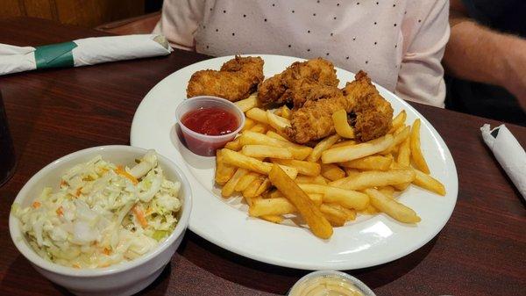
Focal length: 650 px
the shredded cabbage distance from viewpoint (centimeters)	45.5
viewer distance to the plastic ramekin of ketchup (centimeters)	64.7
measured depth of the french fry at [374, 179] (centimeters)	59.0
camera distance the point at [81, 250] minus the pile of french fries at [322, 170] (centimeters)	-17.3
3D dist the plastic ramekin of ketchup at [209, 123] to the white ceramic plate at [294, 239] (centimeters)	16.4
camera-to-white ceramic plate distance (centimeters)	54.4
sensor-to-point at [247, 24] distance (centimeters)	80.8
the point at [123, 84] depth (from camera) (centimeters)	71.7
